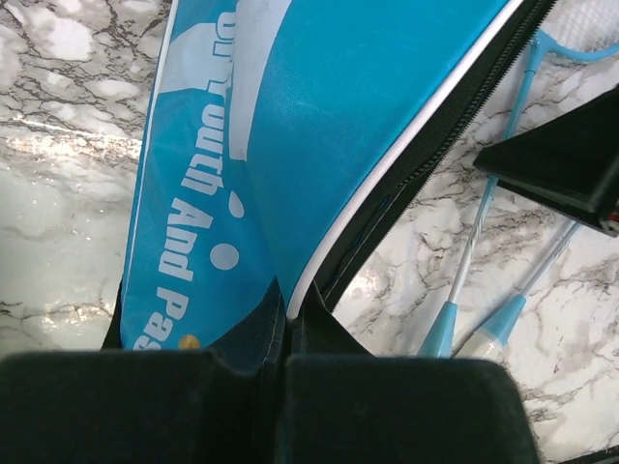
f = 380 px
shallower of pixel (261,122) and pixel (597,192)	pixel (261,122)
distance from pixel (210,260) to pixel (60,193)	11.8 cm
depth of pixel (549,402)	37.2 cm
